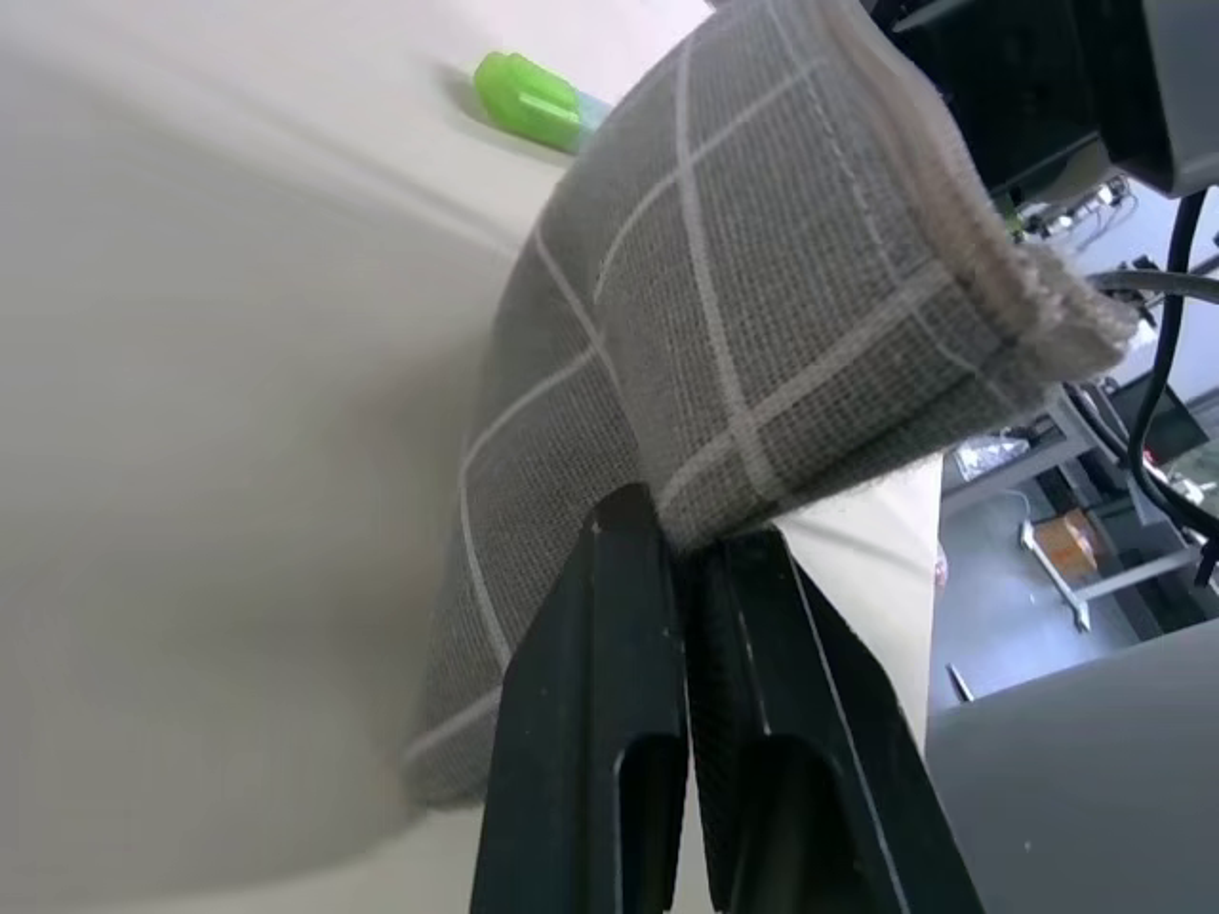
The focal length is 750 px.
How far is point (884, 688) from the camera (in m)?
0.06
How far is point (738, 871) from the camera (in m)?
0.06
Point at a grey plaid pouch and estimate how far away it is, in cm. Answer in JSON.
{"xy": [762, 324], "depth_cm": 7.5}
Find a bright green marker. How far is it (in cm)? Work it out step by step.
Location: (528, 99)
Edge pixels: (517, 136), (551, 70)
Apparent span = √((551 - 517)² + (136 - 70)²) = 74 px
Real span ≈ 2.8 cm
Depth = focal length · real span / apparent span = 750 · 2.8 / 74 = 28.4 cm
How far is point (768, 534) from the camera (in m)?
0.07
